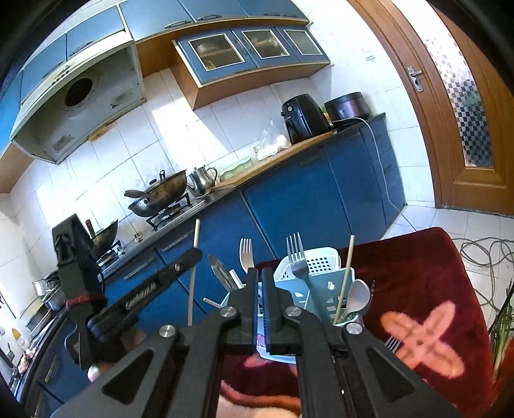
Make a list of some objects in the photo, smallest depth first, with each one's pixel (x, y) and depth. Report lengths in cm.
metal spoon: [358, 295]; 17.9 cm
metal fork: [392, 343]; 19.9 cm
metal fork: [299, 266]; 24.9 cm
light blue utensil holder: [320, 297]; 25.6 cm
metal fork: [246, 259]; 30.2 cm
white plastic basket: [322, 260]; 38.3 cm
black wok: [103, 241]; 68.8 cm
black wok: [161, 194]; 73.8 cm
black air fryer: [304, 120]; 102.0 cm
rice cooker: [353, 104]; 103.9 cm
silver metal kettle: [202, 182]; 104.8 cm
clear plastic bag: [272, 141]; 106.2 cm
green egg carton: [229, 172]; 112.1 cm

